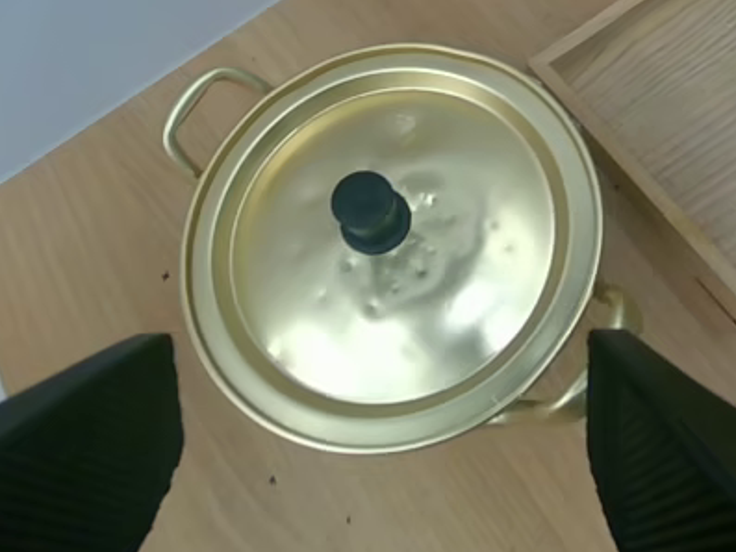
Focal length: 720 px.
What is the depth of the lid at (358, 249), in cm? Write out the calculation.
Physical size ~ 16.7 cm
Opposite edges: (182, 249), (599, 249)
Apparent size = 599 - 182 = 417 px
Distance = focal length * physical size / apparent size = 720 * 16.7 / 417 = 28.8 cm
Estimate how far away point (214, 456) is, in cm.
33.1
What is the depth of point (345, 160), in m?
0.301
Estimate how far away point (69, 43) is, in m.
0.375
